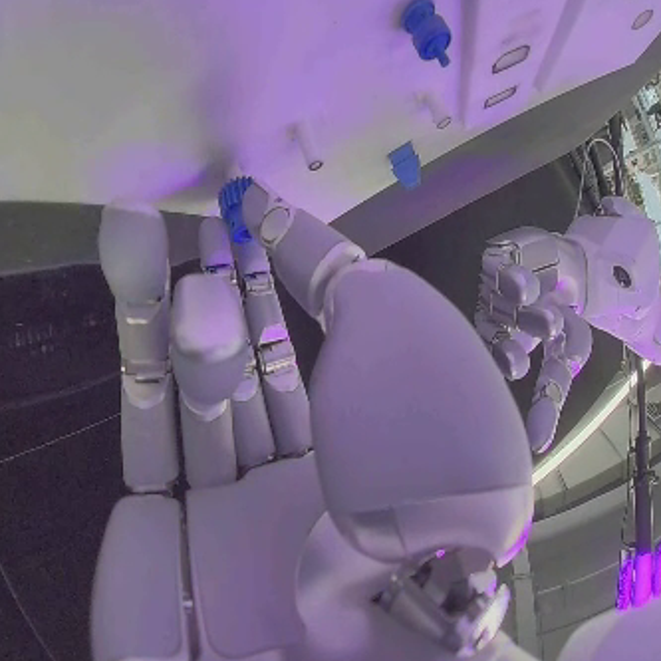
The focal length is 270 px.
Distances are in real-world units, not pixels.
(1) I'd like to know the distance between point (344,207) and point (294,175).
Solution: Around 10.7 cm.
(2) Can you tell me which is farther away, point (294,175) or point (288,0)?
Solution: Point (294,175).
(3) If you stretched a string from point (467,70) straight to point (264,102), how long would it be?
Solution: Around 10.6 cm.
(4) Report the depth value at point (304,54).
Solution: Around 7.6 cm.
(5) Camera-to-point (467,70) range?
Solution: Around 10.3 cm.
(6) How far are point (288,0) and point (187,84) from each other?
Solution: Around 4.0 cm.
